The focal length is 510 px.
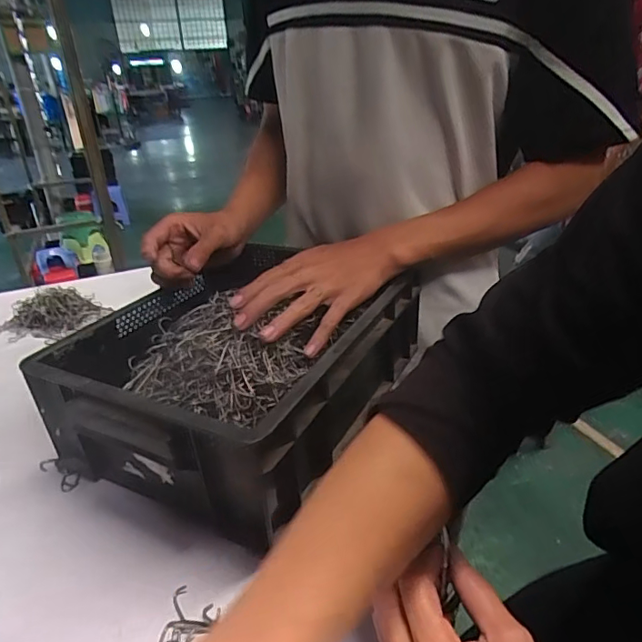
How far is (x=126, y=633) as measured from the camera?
0.330m

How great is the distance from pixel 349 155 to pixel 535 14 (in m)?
0.209

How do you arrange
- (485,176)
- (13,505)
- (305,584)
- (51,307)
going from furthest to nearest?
(51,307) → (485,176) → (13,505) → (305,584)

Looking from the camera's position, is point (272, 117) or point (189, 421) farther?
point (272, 117)

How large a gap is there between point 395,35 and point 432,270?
23.4 cm

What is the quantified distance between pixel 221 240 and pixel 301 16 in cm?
23.7

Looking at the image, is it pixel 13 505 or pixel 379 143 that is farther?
pixel 379 143

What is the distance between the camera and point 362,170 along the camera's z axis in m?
0.536

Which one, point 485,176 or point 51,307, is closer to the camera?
point 485,176

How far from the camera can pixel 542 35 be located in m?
0.474

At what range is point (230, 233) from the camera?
556 millimetres

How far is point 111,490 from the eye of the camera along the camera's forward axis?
0.444m

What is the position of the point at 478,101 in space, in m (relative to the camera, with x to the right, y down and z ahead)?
(0.158, -0.221, 0.512)

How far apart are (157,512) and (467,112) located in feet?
1.555

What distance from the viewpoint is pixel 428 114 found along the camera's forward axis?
526mm

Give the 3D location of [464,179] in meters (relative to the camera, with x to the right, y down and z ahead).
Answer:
(0.154, -0.152, 0.546)

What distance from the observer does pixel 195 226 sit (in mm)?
545

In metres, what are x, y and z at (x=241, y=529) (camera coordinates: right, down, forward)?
(-0.059, 0.155, 0.379)

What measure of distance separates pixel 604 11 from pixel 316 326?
385 millimetres

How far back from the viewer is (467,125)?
0.524m

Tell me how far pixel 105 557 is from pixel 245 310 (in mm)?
221

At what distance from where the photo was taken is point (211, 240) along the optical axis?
537 mm

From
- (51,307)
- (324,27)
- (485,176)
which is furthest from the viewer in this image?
(51,307)
